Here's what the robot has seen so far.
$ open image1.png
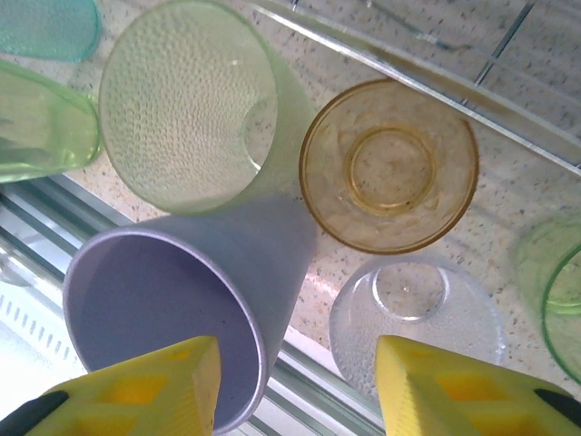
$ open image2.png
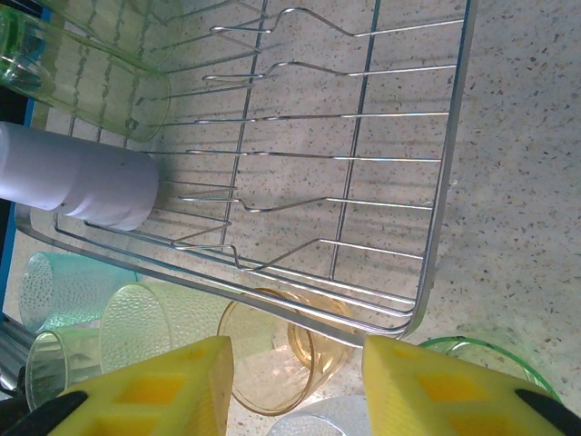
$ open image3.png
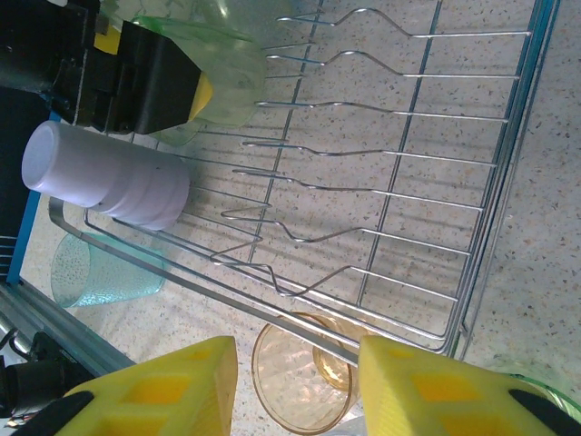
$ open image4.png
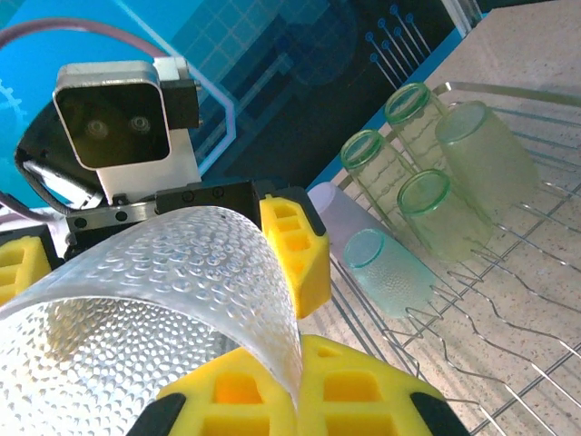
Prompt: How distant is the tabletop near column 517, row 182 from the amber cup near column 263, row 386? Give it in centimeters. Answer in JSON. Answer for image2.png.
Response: {"answer_cm": 20.6}

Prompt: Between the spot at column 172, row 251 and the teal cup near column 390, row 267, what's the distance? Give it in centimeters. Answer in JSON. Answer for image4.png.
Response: {"answer_cm": 33.0}

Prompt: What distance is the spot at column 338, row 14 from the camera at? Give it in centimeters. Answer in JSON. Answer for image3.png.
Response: {"answer_cm": 34.3}

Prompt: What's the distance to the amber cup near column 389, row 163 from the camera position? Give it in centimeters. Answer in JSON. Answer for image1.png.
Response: {"answer_cm": 22.0}

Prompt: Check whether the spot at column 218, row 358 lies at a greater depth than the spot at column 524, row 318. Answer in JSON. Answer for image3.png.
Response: {"answer": false}

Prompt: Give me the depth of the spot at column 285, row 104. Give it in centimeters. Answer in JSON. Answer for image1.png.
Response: {"answer_cm": 12.6}

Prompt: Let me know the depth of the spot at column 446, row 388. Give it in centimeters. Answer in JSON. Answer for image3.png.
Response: {"answer_cm": 7.1}

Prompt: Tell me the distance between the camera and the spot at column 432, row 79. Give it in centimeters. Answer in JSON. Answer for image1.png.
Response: {"answer_cm": 20.8}

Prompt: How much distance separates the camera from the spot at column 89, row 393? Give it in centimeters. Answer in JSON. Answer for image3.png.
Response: {"answer_cm": 6.3}

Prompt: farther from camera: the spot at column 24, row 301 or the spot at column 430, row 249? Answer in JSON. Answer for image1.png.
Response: {"answer": "spot at column 24, row 301"}

